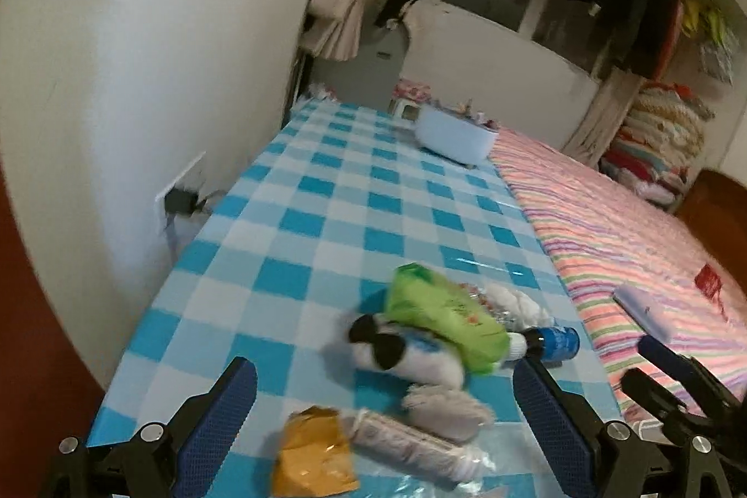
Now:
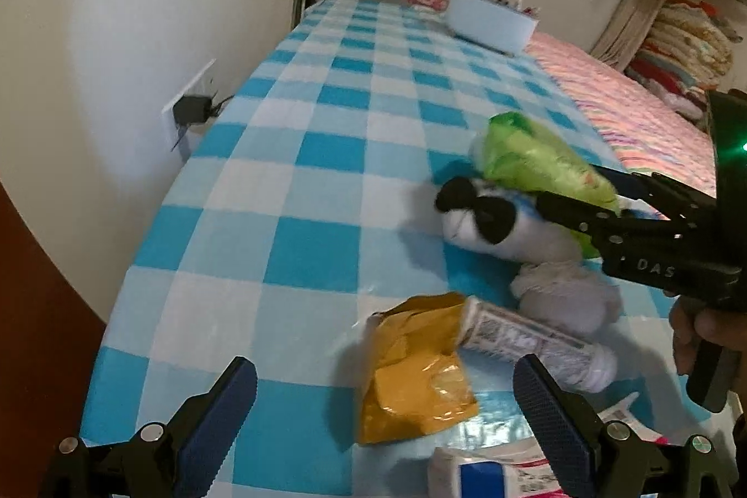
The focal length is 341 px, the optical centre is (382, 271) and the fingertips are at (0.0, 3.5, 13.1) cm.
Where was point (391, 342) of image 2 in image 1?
[294, 434]
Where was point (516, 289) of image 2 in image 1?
[403, 402]
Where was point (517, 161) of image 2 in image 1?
[409, 308]
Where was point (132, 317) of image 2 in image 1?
[124, 390]
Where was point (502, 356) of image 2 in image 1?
[382, 451]
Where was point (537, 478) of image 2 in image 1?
out of view
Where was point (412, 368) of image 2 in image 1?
[310, 452]
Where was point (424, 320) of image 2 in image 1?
[315, 423]
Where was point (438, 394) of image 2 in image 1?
[326, 472]
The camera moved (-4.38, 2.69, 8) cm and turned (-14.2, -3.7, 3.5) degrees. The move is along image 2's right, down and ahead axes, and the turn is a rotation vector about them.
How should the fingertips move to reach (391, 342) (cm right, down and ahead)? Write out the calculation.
Same point in image 1: (294, 434)
Lens distortion: too large to triangulate
Depth ≈ 14.7 cm
Right of the camera = (x - centre x) * depth / focal length = (391 - 382) * 14.7 / 341 = 0.4 cm
Down from the camera = (y - centre y) * depth / focal length = (342 - 271) * 14.7 / 341 = 3.1 cm
Offset = (right, down, depth) - fingertips = (0.4, 3.1, 14.7) - (0.0, 3.5, 13.1) = (0.4, -0.4, 1.6) cm
Between the fingers? no
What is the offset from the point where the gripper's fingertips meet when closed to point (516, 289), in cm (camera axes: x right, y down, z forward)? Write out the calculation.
Same point in image 1: (403, 402)
Lens distortion: small
Without the rotation = (403, 402) rotated by (14.2, 3.7, -3.5) degrees = (428, 310)
Disparity in x = 428 - 516 = -88 px
Pixels from centre = 428 - 382 = 46 px
Depth = (focal length * move right - pixels from centre * move ahead) / disparity = (341 * (-4.38) - 46 * 8) / (-88) = (-1493.58 - 368) / (-88) = -1861.58 / (-88) = 21.2 cm
Right of the camera ≈ 8.8 cm
Down from the camera ≈ 1.2 cm
Offset = (right, down, depth) - fingertips = (8.8, 1.2, 21.2) - (0.0, 3.5, 13.1) = (8.8, -2.3, 8.1) cm
Between the fingers? no
